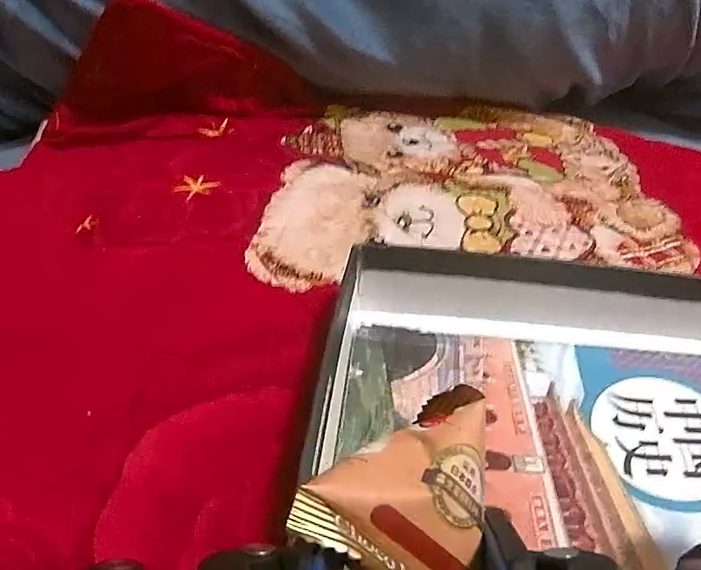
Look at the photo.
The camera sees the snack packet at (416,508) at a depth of 13 cm.
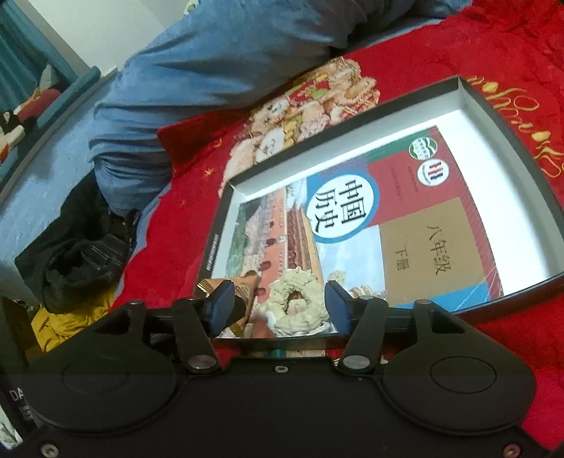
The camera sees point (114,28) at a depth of 79 cm.
